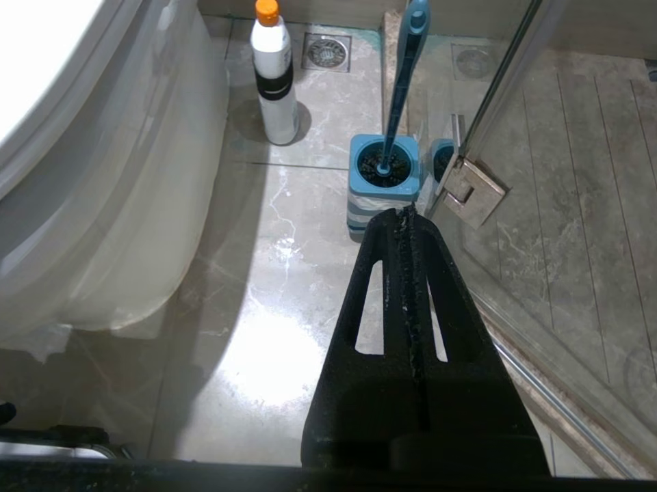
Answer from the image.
Please compute the straight-line distance between the grey marble-tiled floor at x=300, y=226 and the white orange-capped bottle at x=274, y=72.
(1) 2.7 centimeters (2) 5.7 centimeters (3) 12.1 centimeters (4) 25.4 centimeters
4
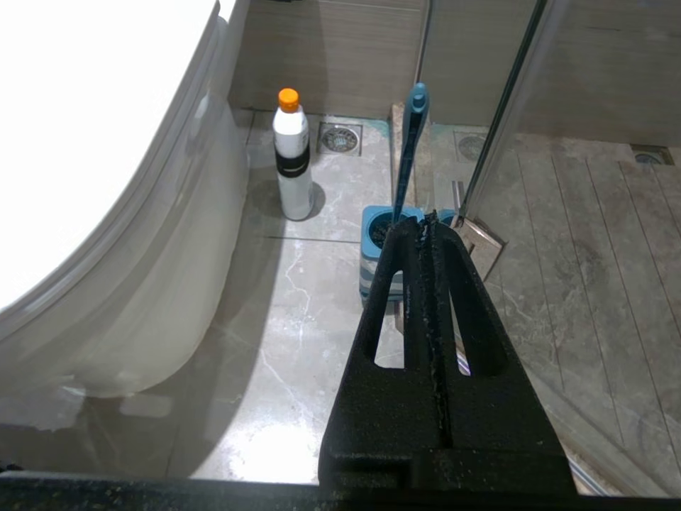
Please compute the straight-line distance between point x=196, y=470 and the white bottle at x=292, y=164.
(1) 29.3 centimeters (2) 10.0 centimeters (3) 50.4 centimeters (4) 17.1 centimeters
3
